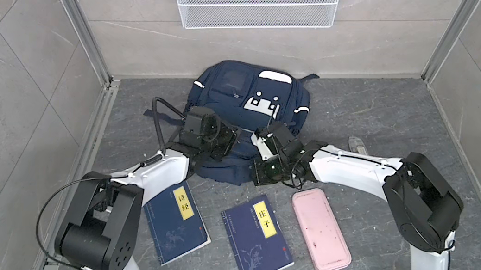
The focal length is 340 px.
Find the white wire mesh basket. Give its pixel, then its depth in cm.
(274, 1), 90.1 cm
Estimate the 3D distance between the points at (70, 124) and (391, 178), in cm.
92.5
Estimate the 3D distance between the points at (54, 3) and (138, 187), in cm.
75.8
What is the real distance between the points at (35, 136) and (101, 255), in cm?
54.9
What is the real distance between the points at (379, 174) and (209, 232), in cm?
50.2
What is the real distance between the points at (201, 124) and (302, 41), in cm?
57.4
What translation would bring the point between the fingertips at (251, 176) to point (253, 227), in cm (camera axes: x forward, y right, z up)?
-5.6, 0.6, -12.0
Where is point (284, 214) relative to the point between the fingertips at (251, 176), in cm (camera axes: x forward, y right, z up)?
-2.0, 8.8, -9.7
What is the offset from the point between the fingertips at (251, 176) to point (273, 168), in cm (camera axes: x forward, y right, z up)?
-12.4, 5.3, 4.4
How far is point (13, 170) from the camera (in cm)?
79.8
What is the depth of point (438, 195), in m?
0.534
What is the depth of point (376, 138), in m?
1.074
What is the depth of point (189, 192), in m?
0.928
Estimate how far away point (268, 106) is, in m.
1.091
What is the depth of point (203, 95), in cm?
111.7
